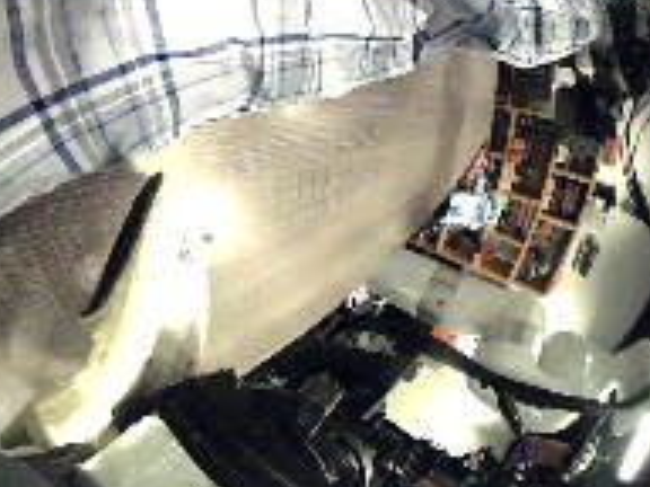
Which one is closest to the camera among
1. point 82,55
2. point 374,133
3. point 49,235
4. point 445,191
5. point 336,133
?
point 82,55

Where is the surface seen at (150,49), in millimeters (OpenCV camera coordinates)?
(-41, -45, 40)

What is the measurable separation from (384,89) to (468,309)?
33.0 centimetres

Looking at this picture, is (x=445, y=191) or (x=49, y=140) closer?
(x=49, y=140)

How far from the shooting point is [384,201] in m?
0.23

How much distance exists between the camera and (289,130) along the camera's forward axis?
117 millimetres

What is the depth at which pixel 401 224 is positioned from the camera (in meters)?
0.30

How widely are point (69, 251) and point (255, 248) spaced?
0.09 metres

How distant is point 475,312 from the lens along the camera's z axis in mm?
355

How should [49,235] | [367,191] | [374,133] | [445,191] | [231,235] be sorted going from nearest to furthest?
[49,235]
[231,235]
[374,133]
[367,191]
[445,191]

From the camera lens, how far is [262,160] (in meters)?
0.11

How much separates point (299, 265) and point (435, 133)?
9.08 inches

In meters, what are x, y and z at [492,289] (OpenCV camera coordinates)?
(0.255, 0.081, 0.368)

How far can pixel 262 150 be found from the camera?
0.364ft

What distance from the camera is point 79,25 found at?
25mm

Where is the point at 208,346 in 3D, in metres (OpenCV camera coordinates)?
(-0.067, 0.066, 0.145)

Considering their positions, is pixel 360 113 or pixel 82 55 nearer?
pixel 82 55

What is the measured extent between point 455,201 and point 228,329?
1.60 metres

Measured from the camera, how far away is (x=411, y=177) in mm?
266

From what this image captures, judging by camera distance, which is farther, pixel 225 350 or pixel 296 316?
pixel 296 316

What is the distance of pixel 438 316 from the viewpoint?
1.280ft

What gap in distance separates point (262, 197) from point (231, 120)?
43 mm

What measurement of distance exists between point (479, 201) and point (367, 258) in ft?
4.98
